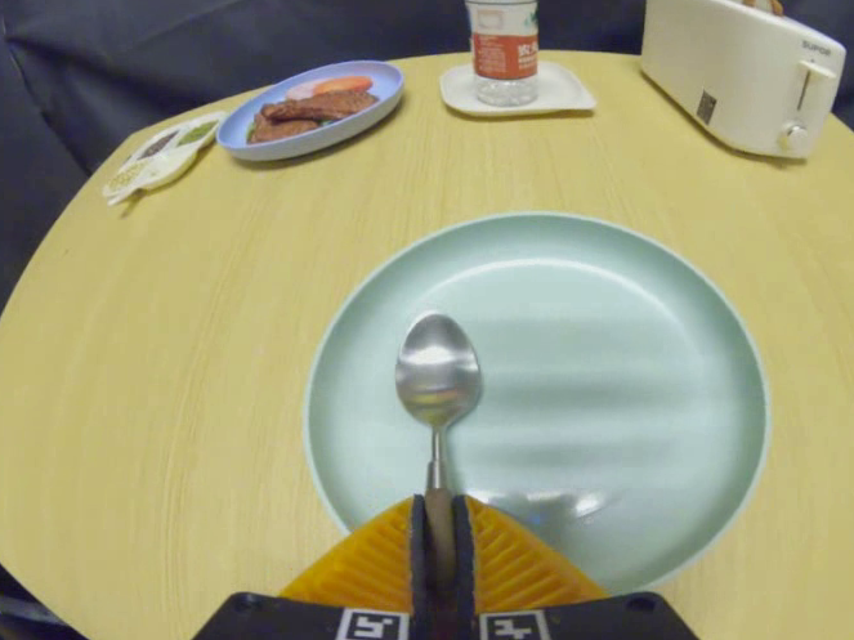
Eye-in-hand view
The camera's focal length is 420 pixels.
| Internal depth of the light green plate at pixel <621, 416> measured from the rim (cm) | 2.2 centimetres |
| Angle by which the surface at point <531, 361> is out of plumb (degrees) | 88° |
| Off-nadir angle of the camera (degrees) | 32° |
